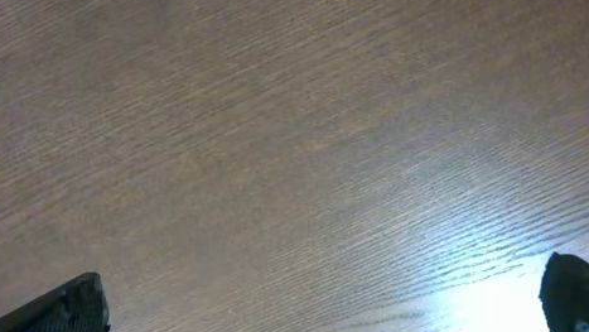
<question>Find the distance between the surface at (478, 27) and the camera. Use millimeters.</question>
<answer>approx. 256 mm</answer>
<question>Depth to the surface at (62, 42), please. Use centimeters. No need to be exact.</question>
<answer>approx. 25 cm</answer>
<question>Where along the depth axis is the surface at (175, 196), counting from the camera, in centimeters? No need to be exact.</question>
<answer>approx. 27 cm</answer>
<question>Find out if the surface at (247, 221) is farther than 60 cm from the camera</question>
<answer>no</answer>
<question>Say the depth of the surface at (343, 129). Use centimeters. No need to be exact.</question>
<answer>approx. 26 cm</answer>
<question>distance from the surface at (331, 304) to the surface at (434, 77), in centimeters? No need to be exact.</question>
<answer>approx. 17 cm</answer>
